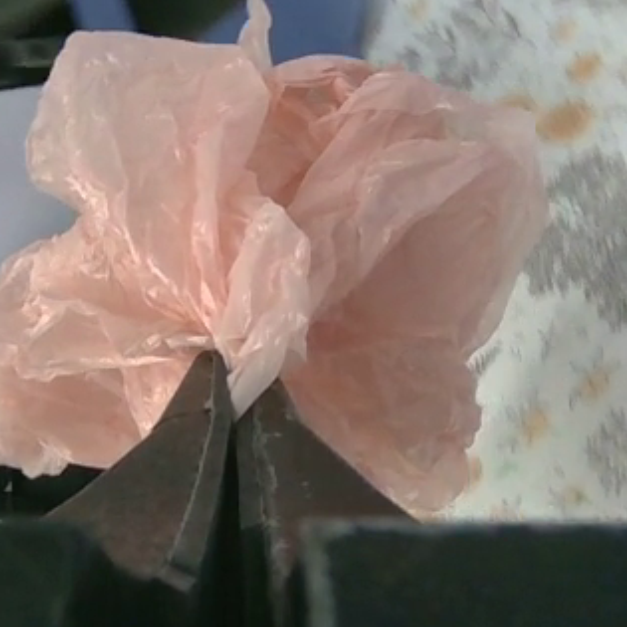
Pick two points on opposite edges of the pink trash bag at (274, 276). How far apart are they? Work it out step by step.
Physical size: about 7.9 cm
Edge pixels: (79, 219), (486, 338)
Apparent size = sqrt((486 - 79)^2 + (338 - 219)^2) = 424 px
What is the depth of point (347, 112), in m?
0.16
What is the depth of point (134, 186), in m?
0.15
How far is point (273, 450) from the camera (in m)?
0.10
